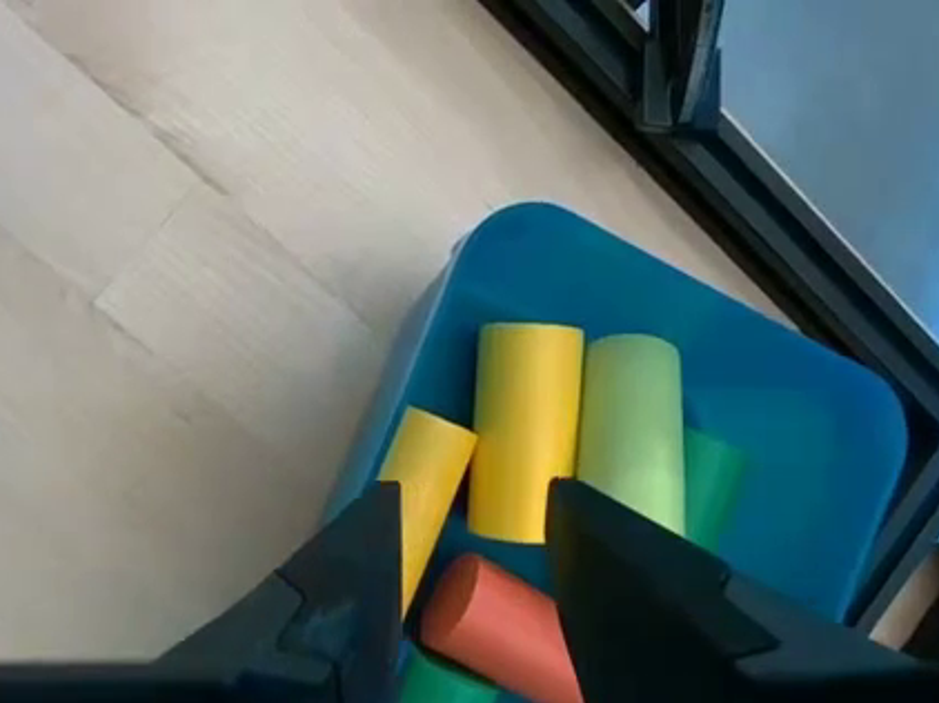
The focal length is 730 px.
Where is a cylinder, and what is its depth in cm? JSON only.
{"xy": [528, 352], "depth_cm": 20.3}
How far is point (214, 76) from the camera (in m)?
0.21
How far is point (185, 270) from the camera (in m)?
0.21
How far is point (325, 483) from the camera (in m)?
0.22
